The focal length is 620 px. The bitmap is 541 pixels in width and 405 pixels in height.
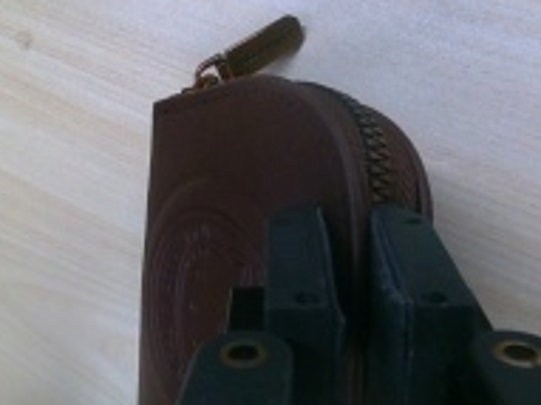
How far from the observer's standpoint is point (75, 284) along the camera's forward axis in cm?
19.8

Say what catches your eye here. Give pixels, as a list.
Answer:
- pouch (256, 188)

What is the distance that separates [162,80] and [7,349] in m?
0.105

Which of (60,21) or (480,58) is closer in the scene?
(480,58)

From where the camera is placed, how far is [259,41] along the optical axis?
6.83 inches

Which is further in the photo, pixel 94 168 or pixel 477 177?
pixel 94 168

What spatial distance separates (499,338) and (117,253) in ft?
0.465

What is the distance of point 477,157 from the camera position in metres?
0.159

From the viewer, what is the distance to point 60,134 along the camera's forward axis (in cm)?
19.7

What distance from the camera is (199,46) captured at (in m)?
0.181

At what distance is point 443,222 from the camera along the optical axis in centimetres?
16.3

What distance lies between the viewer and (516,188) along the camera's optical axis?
0.157m

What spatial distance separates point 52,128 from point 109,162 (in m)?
0.023

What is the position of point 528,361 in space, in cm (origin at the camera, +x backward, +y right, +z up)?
(-7.1, 3.0, -1.9)

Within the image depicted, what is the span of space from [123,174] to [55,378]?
0.072m

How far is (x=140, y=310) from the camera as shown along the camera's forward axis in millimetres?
191

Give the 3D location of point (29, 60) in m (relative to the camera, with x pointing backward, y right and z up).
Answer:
(-0.200, -0.077, 0.045)

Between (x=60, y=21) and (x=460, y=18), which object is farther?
(x=60, y=21)
